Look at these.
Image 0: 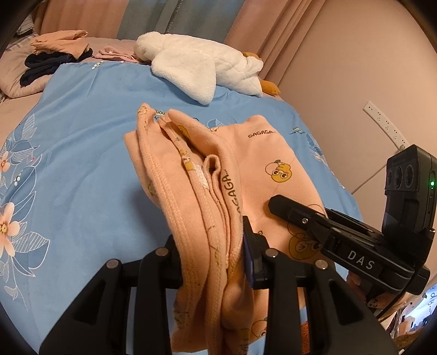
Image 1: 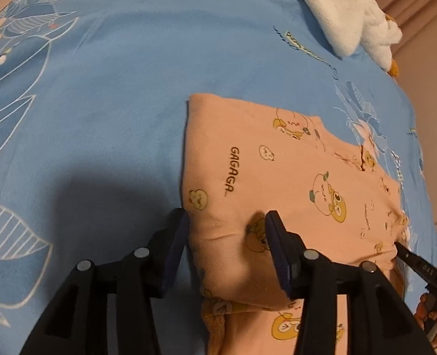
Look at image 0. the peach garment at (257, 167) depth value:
6.6 inches
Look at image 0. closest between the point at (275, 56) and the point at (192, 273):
The point at (192, 273)
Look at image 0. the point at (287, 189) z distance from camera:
5.9 inches
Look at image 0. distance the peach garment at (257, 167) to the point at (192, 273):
4.9 inches
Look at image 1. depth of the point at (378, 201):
8.2 inches
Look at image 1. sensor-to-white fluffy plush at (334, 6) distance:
10.6 inches
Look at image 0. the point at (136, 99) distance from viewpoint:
16.3 inches
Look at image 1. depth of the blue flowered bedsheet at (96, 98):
4.3 inches
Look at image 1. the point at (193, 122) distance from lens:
5.0 inches
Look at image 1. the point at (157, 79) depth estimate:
5.3 inches
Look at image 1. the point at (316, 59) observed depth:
11.6 inches
